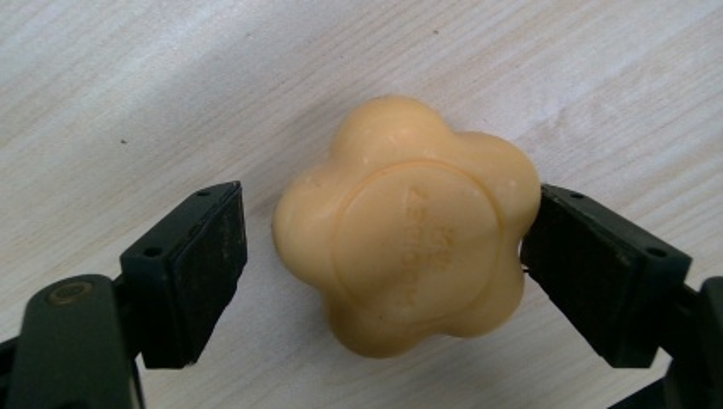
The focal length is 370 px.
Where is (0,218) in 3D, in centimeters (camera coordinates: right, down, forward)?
(-11.0, 0.4, 11.2)

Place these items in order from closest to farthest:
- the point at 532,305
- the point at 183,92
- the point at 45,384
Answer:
1. the point at 45,384
2. the point at 183,92
3. the point at 532,305

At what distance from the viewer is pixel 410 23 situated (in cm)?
10.6

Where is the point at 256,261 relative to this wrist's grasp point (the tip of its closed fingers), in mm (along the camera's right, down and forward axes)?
(-44, 16, 7)

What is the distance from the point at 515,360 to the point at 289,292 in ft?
0.28

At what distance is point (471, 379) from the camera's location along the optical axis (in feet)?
0.43

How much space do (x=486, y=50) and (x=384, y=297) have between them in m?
0.08

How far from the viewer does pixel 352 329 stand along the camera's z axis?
90 millimetres

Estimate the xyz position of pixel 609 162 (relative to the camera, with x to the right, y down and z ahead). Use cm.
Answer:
(7.9, -1.4, 11.8)

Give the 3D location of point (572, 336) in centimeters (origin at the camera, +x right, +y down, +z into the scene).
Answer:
(7.5, 4.7, 13.1)

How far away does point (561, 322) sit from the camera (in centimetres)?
12.9

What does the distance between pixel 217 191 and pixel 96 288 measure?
0.109 ft

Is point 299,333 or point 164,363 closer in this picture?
point 164,363

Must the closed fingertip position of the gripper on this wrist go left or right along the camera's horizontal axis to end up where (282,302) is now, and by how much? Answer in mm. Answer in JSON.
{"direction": "left", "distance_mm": 36}

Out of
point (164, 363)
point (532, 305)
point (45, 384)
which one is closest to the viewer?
point (45, 384)

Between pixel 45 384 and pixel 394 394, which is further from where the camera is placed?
pixel 394 394

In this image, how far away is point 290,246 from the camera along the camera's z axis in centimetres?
8.3

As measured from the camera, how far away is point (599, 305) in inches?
2.92

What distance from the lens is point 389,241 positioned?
82 millimetres

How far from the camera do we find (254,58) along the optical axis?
0.11m

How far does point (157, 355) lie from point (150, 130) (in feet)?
0.23

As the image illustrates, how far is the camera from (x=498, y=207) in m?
0.08

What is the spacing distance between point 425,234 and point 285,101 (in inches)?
2.30

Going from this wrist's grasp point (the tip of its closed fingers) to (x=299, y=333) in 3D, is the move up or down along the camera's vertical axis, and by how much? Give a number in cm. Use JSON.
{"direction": "down", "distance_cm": 4.2}

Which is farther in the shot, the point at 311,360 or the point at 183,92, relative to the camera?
the point at 311,360

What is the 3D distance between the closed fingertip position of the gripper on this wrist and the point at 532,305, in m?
0.06
